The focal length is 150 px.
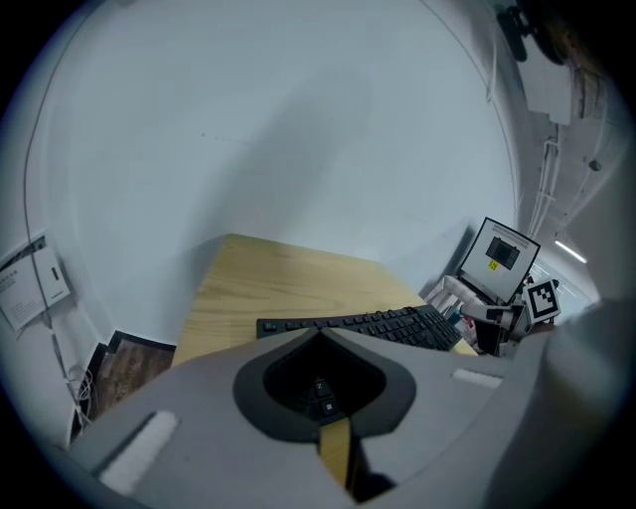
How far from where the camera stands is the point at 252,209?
354mm

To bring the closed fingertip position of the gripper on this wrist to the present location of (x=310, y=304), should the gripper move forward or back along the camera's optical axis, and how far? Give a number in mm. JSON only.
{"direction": "forward", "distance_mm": 140}

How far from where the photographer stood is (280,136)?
0.291 metres

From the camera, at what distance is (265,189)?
34.2 centimetres

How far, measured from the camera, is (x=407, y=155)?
405 mm

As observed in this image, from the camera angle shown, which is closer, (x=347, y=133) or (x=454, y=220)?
(x=347, y=133)

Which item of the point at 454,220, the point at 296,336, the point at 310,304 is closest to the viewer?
the point at 296,336

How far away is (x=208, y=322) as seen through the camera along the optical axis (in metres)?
0.145

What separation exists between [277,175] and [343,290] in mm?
313

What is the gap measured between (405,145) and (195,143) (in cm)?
59.0

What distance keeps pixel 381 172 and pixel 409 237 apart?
0.330m

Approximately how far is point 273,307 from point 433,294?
99.5 cm

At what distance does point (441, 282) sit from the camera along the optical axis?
75.1 centimetres

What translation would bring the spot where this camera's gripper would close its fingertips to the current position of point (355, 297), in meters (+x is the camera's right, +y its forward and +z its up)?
(0.074, 0.205, -0.043)

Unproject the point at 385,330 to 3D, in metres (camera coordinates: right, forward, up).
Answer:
(0.102, 0.203, -0.118)

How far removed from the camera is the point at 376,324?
212 millimetres

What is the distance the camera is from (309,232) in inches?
17.20

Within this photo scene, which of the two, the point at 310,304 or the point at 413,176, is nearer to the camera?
the point at 310,304

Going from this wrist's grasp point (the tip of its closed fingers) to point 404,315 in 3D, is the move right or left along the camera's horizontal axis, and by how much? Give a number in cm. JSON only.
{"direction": "right", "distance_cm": 15.9}

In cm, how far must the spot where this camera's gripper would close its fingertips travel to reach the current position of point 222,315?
14.1

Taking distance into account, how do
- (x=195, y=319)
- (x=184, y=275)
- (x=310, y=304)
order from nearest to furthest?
(x=195, y=319), (x=310, y=304), (x=184, y=275)

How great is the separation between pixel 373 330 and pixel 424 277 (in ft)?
2.864

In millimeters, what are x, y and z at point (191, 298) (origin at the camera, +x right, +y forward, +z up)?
(-402, 383, -144)

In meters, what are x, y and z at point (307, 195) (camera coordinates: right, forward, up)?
(-0.027, 0.384, 0.155)

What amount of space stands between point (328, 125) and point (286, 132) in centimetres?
10.7

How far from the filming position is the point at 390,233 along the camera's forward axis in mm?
543

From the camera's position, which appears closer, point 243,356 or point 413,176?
point 243,356
